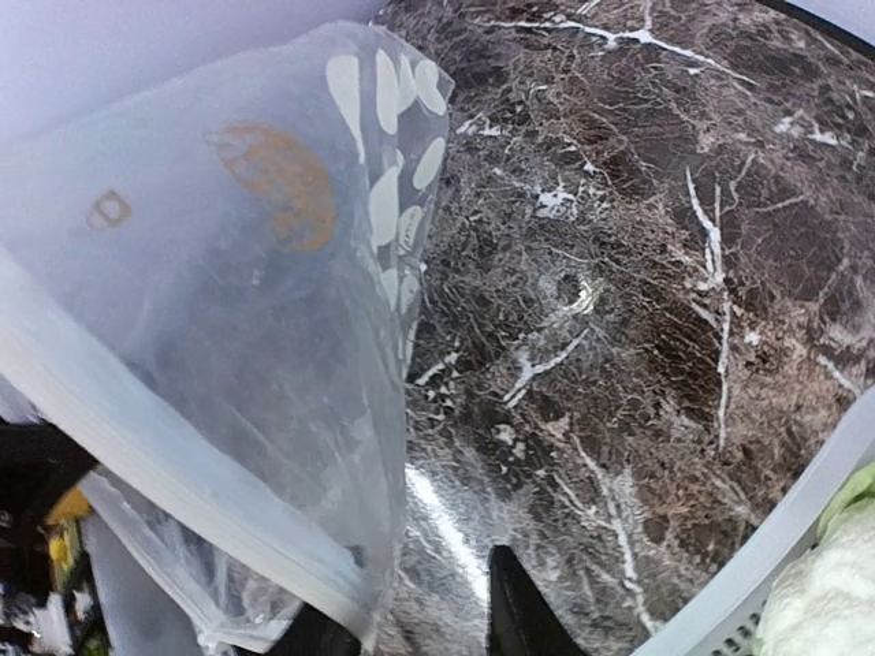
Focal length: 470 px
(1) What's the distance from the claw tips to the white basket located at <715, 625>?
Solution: 4.3 inches from the fingertips.
